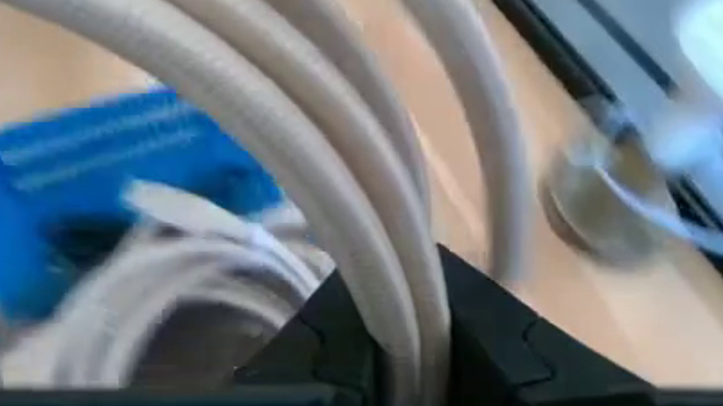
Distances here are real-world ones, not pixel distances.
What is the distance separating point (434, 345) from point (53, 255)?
326mm

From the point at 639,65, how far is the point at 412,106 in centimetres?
170.1

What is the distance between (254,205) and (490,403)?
32.4cm

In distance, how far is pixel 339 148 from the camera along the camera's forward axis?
68mm

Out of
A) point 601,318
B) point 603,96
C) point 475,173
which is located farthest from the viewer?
point 603,96

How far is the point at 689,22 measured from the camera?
0.317m

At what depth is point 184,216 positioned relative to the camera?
0.800 ft

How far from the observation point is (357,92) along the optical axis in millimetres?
71

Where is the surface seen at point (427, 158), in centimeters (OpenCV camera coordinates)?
(4.9, -3.4, 44.4)

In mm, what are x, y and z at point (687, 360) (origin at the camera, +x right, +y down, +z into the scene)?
(216, 104, 398)

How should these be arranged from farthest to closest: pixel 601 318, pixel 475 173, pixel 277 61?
1. pixel 475 173
2. pixel 601 318
3. pixel 277 61

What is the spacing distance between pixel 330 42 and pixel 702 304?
0.438 metres

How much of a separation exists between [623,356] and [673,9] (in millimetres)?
2040

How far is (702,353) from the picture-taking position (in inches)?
15.87

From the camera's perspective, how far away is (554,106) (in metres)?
0.499

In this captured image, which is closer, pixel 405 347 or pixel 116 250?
pixel 405 347

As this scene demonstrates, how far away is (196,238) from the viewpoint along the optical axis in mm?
247

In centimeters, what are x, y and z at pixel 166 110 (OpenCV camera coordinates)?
(-12.5, -6.0, 37.0)

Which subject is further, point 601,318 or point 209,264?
point 601,318

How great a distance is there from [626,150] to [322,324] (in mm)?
382

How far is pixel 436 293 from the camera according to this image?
2.96 inches

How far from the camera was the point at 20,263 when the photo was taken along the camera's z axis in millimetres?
301

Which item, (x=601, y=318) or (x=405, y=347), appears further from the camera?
(x=601, y=318)
